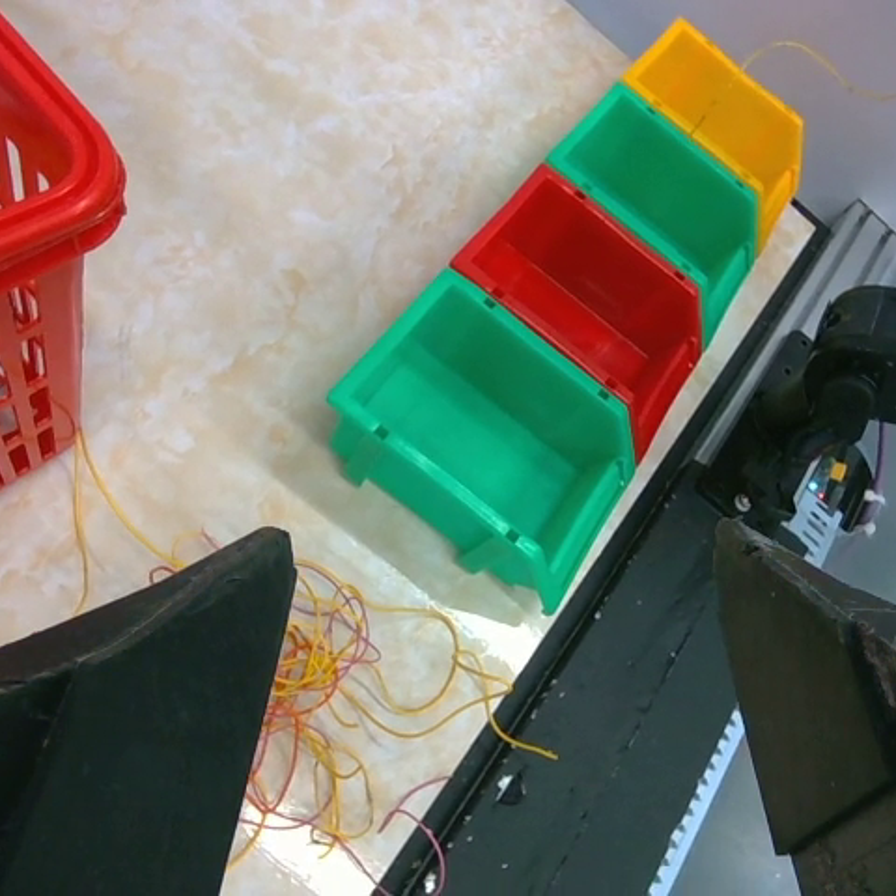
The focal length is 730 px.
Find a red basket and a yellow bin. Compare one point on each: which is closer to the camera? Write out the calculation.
Red basket: pixel (553, 260), depth ~ 55.2 cm
Yellow bin: pixel (682, 75), depth ~ 63.8 cm
Comparison: 55.2 < 63.8
Closer to the camera: red basket
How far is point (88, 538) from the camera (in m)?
0.391
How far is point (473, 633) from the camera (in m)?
0.448
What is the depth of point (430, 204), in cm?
55.2
